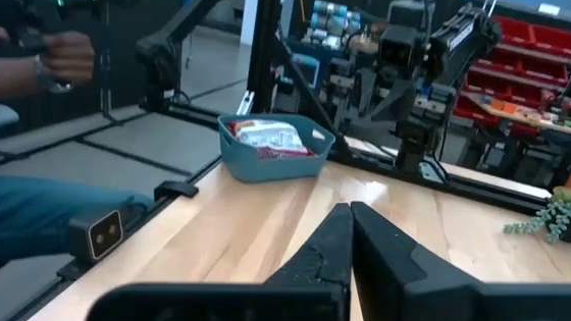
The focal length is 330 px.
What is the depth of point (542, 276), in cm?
49.9
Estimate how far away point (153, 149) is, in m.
2.420
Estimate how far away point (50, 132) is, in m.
2.360
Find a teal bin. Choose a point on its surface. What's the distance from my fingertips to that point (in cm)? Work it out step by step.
Where the fingertips would meet: pixel (347, 215), depth ≈ 10.9 cm
Teal bin: pixel (251, 170), depth ≈ 56.0 cm
Forward = object depth − fingertip depth = 56.0 − 10.9 = 45.1 cm
Right of the fingertips ≈ -12.0 cm
Down from the fingertips ≈ 0.0 cm
Distance = √(forward² + right² + down²) = √(45.1² + (-12.0)² + 0.0²) = 46.7 cm
